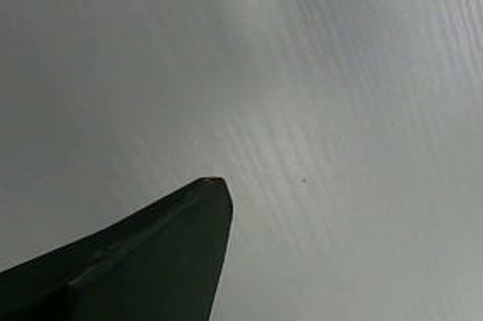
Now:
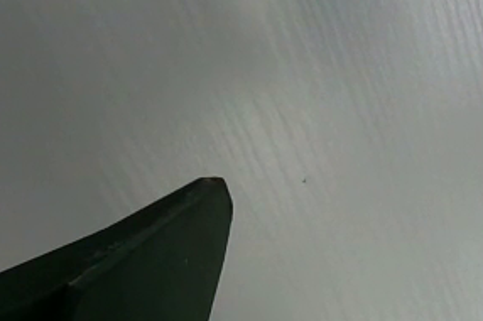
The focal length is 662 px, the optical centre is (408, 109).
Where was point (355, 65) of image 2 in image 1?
[353, 69]
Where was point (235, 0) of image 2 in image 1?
[239, 7]
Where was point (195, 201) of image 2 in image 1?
on the gripper
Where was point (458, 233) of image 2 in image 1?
[453, 235]
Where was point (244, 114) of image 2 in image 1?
[246, 115]
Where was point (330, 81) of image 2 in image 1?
[328, 85]
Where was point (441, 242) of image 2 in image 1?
[437, 243]
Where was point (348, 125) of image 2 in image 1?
[346, 128]
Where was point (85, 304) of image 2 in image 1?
on the gripper
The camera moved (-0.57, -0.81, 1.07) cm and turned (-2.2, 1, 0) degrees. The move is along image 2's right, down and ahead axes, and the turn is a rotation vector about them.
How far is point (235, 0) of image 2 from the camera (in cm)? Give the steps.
Match in image 1: (239, 7)
Lens distortion: small
Corrected for the turn = (239, 7) rotated by (2.2, -1, 0) degrees = (225, -20)
Shift in y = -20 - 0 = -20 px
Pixels from centre = -20 - 109 = -129 px
Depth = (focal length × move down - pixels from centre × move ahead) / shift = (662 × (-0.81) - (-129) × 1.07) / (-20) = (-536.22 - (-138.03)) / (-20) = -398.19 / (-20) = 19.9 cm
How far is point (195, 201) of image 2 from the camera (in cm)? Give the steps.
Match in image 1: it moves with the camera, so can't triangulate
Estimated depth ≈ 12.8 cm
